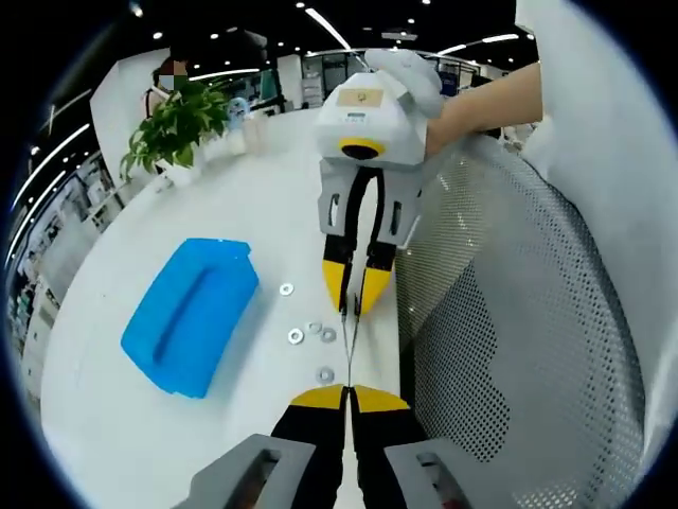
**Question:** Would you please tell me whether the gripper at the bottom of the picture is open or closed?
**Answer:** Its yellow and black fingertips appear to be closed together.

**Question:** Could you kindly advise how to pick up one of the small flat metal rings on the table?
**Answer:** Please pinch it gently by its outer edge with fine tips, as it is thin and lies flat on the table.

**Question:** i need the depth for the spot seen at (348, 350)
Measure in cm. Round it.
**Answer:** 20 centimeters.

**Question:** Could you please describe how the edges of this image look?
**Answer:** The corners are dark and the view is curved, as with a fisheye lens.

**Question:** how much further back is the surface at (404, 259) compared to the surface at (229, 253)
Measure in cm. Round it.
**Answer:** 5 centimeters.

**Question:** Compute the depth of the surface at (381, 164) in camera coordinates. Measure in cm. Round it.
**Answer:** 15 centimeters.

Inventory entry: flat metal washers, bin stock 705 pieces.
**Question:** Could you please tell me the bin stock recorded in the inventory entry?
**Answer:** The recorded bin stock is 705 pieces.

